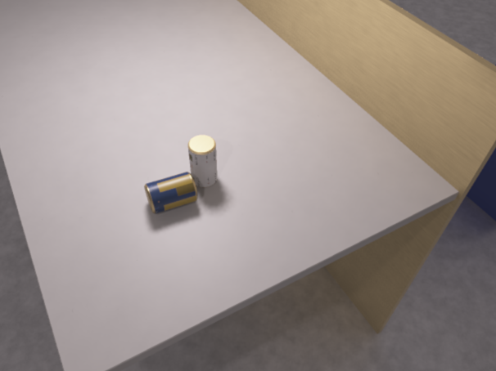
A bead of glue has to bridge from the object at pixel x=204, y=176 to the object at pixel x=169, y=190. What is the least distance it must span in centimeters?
1.1 cm
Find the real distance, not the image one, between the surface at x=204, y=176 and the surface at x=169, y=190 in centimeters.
10.2 cm
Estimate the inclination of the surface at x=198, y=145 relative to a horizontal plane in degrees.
0 deg
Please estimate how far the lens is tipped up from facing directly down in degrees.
42 deg
